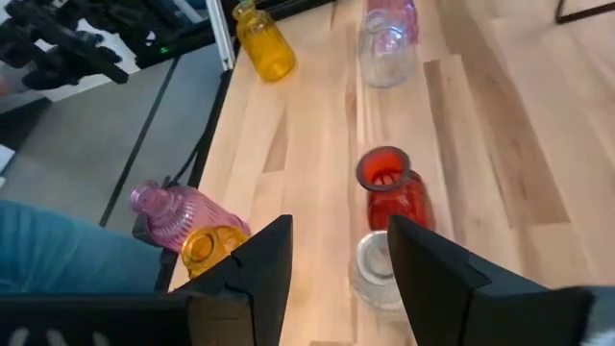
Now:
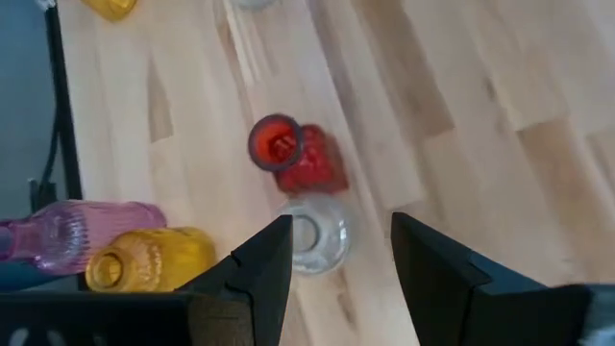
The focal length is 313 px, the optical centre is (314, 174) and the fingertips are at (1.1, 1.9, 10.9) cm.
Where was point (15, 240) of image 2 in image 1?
[151, 198]
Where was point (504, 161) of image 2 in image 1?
out of view
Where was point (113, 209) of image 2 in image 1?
[217, 209]
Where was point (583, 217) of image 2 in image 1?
out of view
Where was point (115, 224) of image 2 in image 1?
[213, 221]
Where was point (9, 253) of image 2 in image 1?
[142, 205]
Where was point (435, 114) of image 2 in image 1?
[547, 205]
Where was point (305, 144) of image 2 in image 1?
[408, 180]
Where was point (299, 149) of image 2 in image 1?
[402, 180]
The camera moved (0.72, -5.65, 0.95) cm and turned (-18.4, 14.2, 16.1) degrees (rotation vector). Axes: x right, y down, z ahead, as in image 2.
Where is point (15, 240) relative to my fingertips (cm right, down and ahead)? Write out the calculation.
Same point in image 1: (151, 198)
Lens distortion: small
Without the rotation = (151, 198) rotated by (18.4, -14.2, -16.1) degrees = (36, 158)
Disparity in y = 158 - 240 = -82 px
Pixels from centre = 158 - 174 = -16 px
Depth = (focal length * move down - pixels from centre * move ahead) / disparity = (313 * (-5.65) - (-16) * 0.95) / (-82) = (-1768.45 - (-15.2)) / (-82) = -1753.25 / (-82) = 21.4 cm
Right of the camera ~ -20.7 cm
Down from the camera ~ 4.6 cm
Offset = (right, down, depth) - fingertips = (-20.7, 4.6, 21.4) - (1.1, 1.9, 10.9) = (-21.8, 2.7, 10.5) cm
Between the fingers? no
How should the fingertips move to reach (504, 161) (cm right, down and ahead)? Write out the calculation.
Same point in image 1: out of view, so can't triangulate
Estimated depth ~ 26.1 cm
Right of the camera ~ 16.1 cm
Down from the camera ~ -1.0 cm
Offset = (right, down, depth) - fingertips = (16.1, -1.0, 26.1) - (1.1, 1.9, 10.9) = (15.0, -2.9, 15.2) cm
Between the fingers? no
